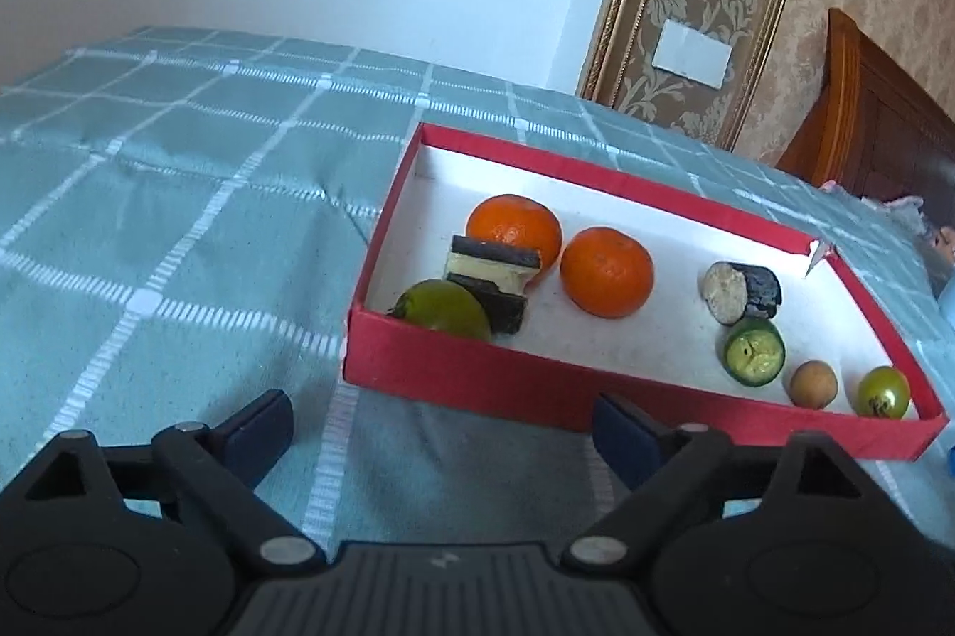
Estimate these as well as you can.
Operator: A point one quarter of the way from the orange fruit near (606, 271) toward the green fruit near (444, 305) lies on which side of the orange fruit near (606, 271), right or left? Answer in JSON.
Robot: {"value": "left"}
Operator: In Hebrew reading order, which of the orange fruit near (606, 271) or the green fruit near (444, 305) would be read first? Answer in JSON.
Robot: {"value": "the orange fruit"}
Operator: If the red-rimmed white tray near (657, 357) must leave the photo by the nearest side, which way does it travel, left or right? Answer in JSON.
Robot: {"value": "right"}
Operator: If this photo were printed as a transparency, would the red-rimmed white tray near (657, 357) appear on the left or right when viewed face-down? Answer in JSON.
Robot: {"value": "left"}
